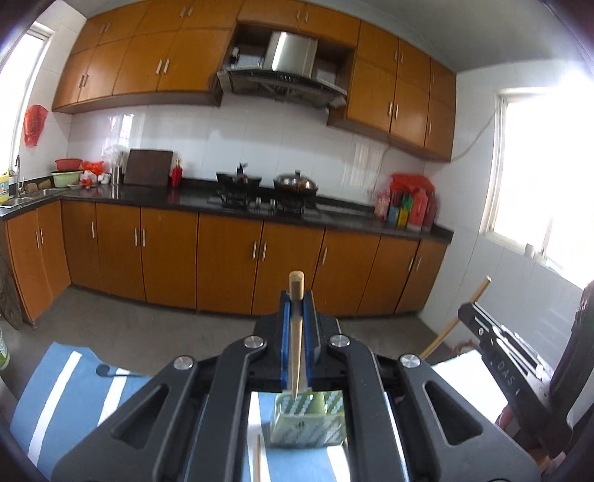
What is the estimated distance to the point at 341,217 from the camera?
161.6cm

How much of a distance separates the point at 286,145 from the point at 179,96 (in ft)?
2.984

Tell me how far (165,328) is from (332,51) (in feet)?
7.537

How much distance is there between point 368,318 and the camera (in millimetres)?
1733

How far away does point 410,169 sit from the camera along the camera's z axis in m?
1.934

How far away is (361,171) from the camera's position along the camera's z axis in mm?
1849

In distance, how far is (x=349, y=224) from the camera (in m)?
1.443

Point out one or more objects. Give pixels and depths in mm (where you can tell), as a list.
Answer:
- wooden chopstick [296,326]
- pale green perforated utensil holder [308,422]: 208 mm
- stove [267,200]: 1473 mm
- dark spoon-like utensil [104,370]
- blue striped cloth [63,393]

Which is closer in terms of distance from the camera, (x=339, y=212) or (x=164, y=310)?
(x=164, y=310)

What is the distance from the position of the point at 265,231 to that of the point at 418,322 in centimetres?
157.4

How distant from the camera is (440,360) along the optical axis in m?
1.251

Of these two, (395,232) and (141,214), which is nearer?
(141,214)

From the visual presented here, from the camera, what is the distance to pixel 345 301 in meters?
1.564

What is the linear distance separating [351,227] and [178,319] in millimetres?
1267

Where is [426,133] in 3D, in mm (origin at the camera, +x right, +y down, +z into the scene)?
(1055, -882, 1477)

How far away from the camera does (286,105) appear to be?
1559 millimetres

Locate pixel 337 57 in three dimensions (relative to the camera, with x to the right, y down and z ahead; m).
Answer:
(0.332, -1.494, 1.373)

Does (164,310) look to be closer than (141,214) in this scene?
No
